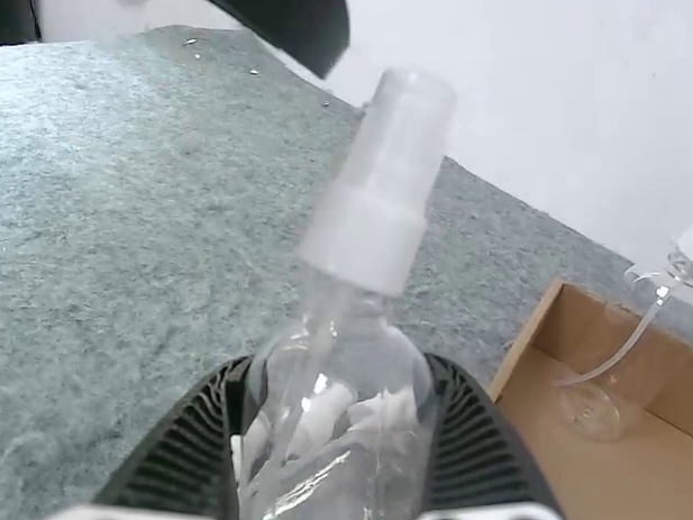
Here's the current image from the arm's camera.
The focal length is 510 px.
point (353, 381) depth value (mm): 114
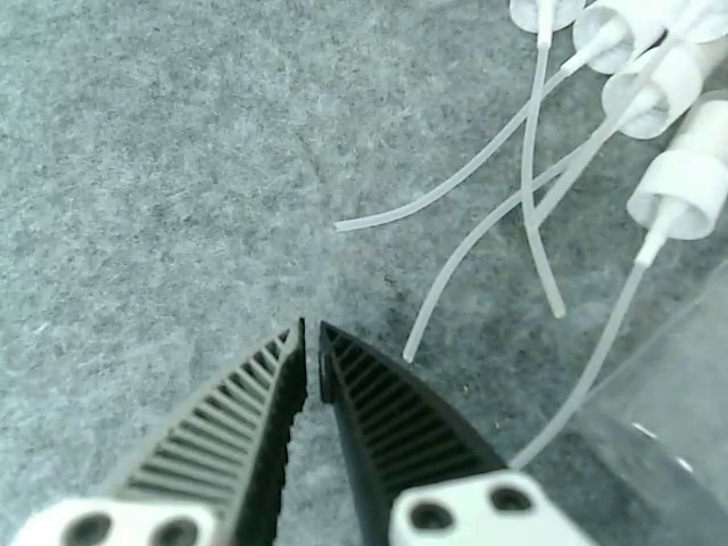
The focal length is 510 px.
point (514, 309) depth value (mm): 169
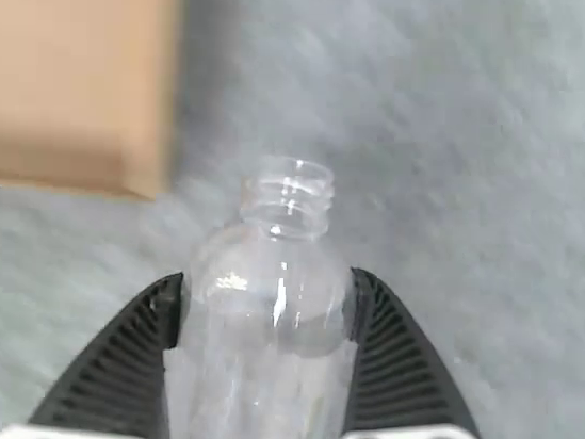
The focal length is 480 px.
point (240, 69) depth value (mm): 236
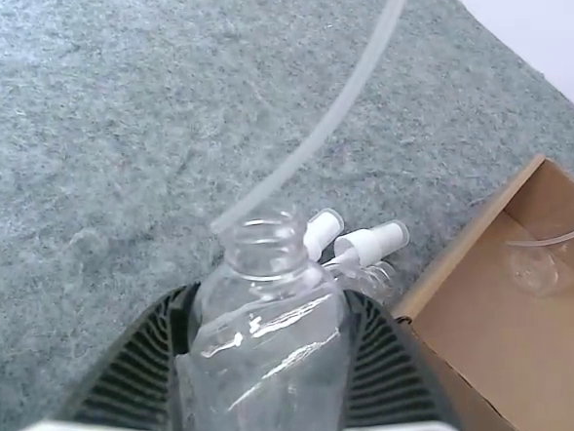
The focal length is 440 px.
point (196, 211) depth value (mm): 273
